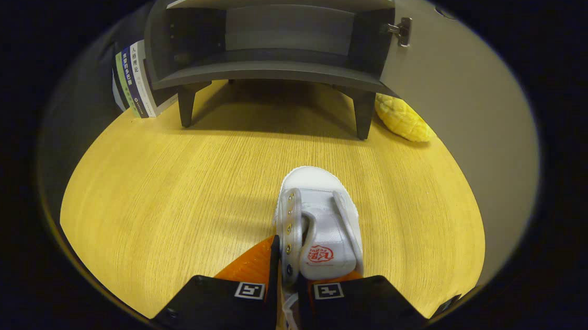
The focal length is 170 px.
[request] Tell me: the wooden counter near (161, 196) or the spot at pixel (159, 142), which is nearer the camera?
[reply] the wooden counter near (161, 196)
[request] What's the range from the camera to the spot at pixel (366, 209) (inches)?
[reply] about 8.0 inches
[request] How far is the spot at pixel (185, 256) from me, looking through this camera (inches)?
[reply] about 5.7 inches
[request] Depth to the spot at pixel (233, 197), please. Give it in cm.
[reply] about 20.5 centimetres
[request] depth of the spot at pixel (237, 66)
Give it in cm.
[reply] about 20.6 centimetres
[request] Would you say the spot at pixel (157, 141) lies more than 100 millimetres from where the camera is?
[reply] yep
